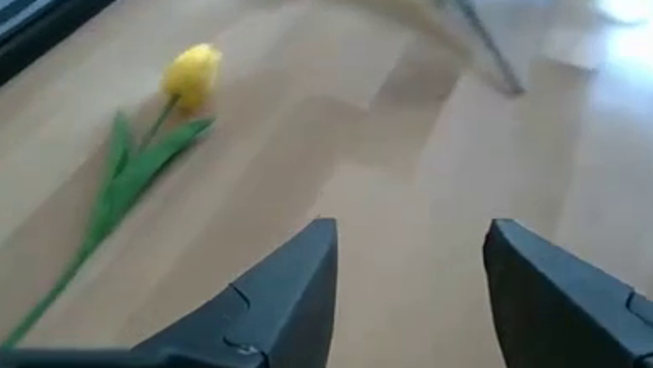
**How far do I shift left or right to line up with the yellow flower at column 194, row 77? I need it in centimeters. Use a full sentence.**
The left-right offset of the yellow flower at column 194, row 77 with respect to the end effector is 11.5 cm left.

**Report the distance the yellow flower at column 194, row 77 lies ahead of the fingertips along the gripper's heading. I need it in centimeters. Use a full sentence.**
The approach-axis offset between the TCP and the yellow flower at column 194, row 77 is 25.7 cm.

